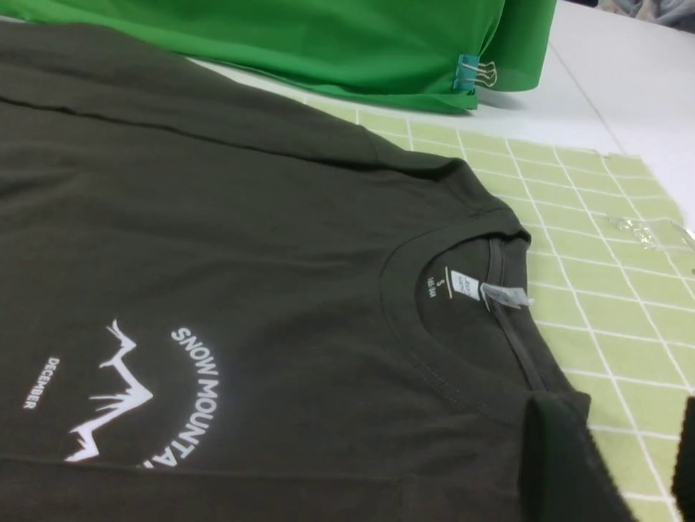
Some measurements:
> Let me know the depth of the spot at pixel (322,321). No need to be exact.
37 centimetres
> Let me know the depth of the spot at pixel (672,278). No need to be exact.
49 centimetres
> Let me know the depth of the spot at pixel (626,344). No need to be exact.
41 centimetres
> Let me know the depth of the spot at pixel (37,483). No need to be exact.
26 centimetres
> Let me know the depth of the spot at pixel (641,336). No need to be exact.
42 centimetres
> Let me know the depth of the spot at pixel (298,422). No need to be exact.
31 centimetres
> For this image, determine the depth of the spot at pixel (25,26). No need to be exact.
60 centimetres
